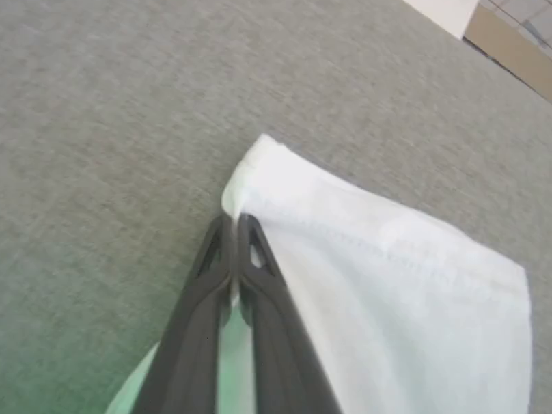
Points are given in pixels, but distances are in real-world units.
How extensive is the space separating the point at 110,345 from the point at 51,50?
11.3 centimetres

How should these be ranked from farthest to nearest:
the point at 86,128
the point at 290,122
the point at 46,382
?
the point at 290,122 → the point at 86,128 → the point at 46,382

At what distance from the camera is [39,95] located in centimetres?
11.1

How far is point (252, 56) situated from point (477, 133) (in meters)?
0.104

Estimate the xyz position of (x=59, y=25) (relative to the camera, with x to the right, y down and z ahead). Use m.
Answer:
(-0.087, -0.074, 0.121)

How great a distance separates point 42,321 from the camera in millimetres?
93

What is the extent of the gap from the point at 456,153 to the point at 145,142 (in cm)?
12.8

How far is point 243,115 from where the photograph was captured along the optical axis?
0.129 meters

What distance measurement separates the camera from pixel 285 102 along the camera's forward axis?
0.136 metres

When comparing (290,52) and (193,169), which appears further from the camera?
(290,52)

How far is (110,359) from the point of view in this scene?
96mm

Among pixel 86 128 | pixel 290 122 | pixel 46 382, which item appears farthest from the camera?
pixel 290 122

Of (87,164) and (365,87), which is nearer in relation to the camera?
(87,164)

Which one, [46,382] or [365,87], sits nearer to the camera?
[46,382]

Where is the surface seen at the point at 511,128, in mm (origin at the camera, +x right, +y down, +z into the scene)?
(106, -36, 166)

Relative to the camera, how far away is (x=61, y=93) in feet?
0.373

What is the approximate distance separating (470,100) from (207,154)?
12.3cm

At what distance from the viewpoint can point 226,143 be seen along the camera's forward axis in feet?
0.408

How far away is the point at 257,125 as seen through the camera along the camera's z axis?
0.425 ft

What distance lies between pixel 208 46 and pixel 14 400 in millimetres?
142

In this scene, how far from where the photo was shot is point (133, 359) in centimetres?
9.8

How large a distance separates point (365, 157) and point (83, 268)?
0.111 metres

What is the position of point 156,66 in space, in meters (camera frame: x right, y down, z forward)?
(-0.047, -0.056, 0.126)
